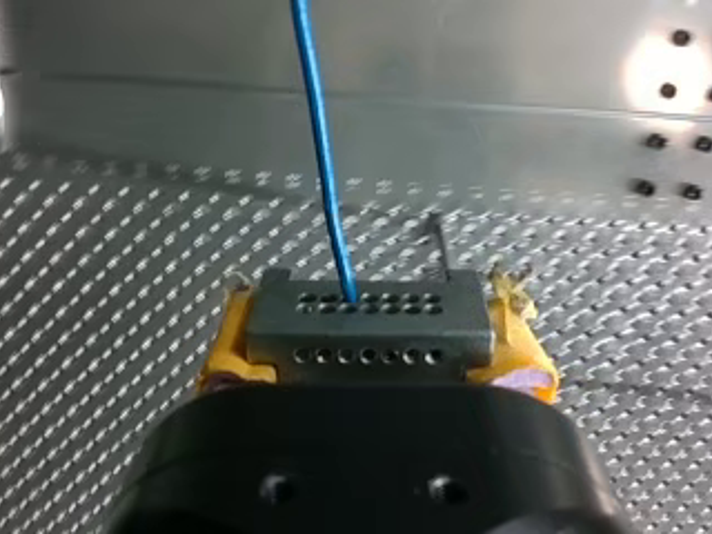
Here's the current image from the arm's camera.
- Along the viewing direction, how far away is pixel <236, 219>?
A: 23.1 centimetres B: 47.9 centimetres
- B: 47.9 centimetres
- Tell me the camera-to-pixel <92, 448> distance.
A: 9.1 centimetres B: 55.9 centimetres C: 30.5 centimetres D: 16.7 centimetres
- B: 55.9 centimetres
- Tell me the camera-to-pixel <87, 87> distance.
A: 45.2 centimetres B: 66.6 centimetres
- A: 45.2 centimetres
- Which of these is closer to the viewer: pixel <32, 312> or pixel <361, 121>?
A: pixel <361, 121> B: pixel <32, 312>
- A: pixel <361, 121>
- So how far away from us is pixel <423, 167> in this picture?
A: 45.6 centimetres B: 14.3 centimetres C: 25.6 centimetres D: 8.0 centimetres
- A: 45.6 centimetres
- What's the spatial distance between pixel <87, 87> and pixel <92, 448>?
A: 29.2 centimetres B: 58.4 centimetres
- A: 29.2 centimetres
